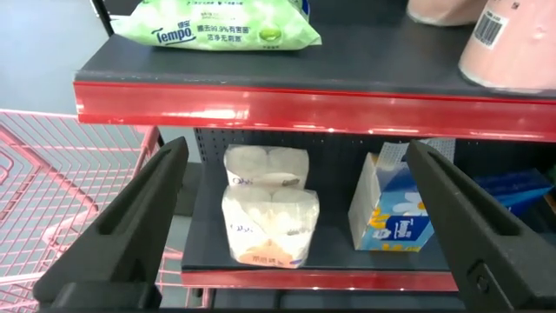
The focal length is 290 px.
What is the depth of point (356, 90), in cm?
27.3
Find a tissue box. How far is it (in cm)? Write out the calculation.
Position in the image: (271, 214)
Edges: (226, 224), (314, 229)
Size in the image = sqrt((314 - 226)^2 + (229 - 224)^2) = 88 px
True size: about 15.7 cm
Depth = focal length * true size / size in the image = 290 * 15.7 / 88 = 51.7 cm
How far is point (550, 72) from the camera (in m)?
0.257
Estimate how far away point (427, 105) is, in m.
0.275
